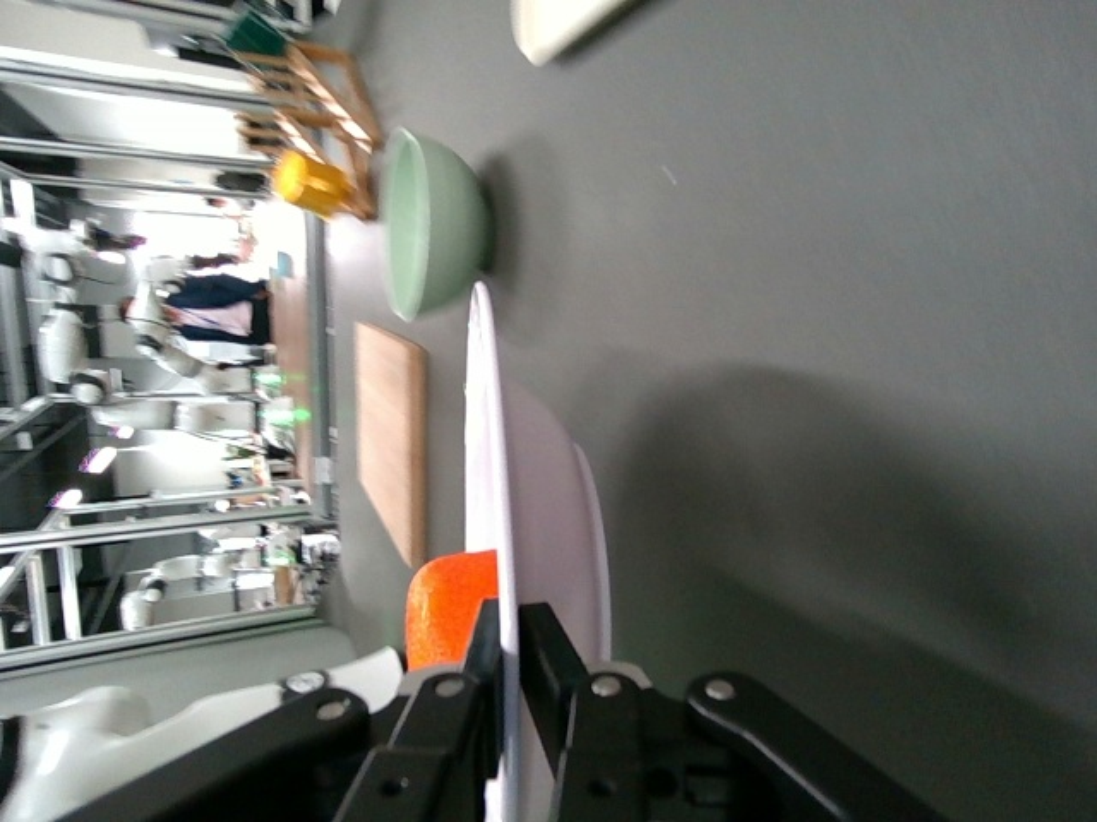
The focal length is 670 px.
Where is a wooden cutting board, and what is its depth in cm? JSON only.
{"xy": [389, 363], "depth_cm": 75.5}
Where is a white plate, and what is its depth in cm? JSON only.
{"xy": [532, 497], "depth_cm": 17.2}
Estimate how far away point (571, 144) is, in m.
0.360
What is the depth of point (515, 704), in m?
0.136
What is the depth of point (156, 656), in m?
1.298
